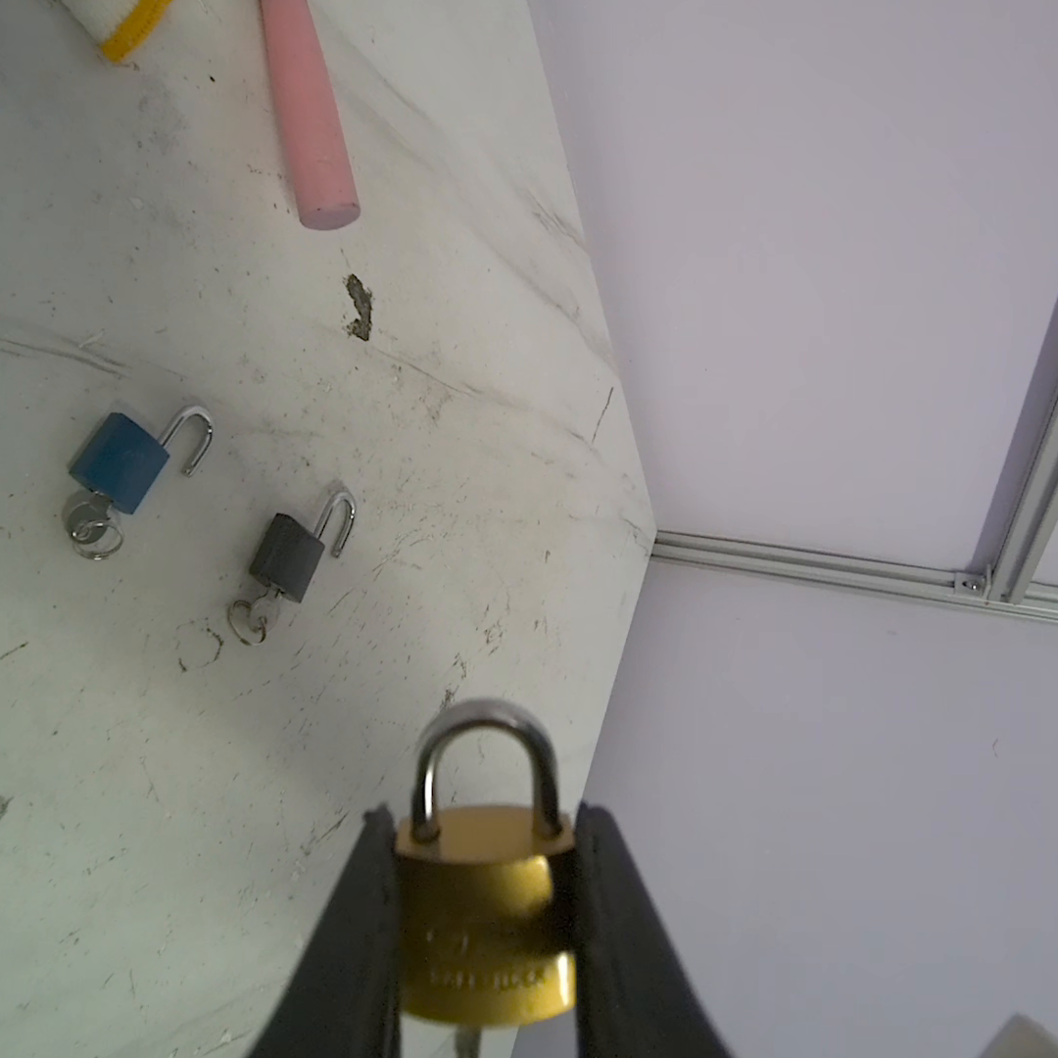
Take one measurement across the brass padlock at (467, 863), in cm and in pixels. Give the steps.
True size ≈ 2.1 cm
Opposite edges: (398, 865), (569, 862)
Size in the image = √((569 − 398)² + (865 − 862)²) = 171 px
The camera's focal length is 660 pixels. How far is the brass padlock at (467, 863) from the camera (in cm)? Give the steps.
Distance = focal length × true size / size in the image = 660 × 2.1 / 171 = 8.1 cm
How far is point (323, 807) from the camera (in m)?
0.351
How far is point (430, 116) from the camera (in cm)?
37.8
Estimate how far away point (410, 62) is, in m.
0.359
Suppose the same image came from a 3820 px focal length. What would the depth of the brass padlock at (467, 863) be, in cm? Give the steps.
Distance = focal length × true size / size in the image = 3820 × 2.1 / 171 = 46.9 cm
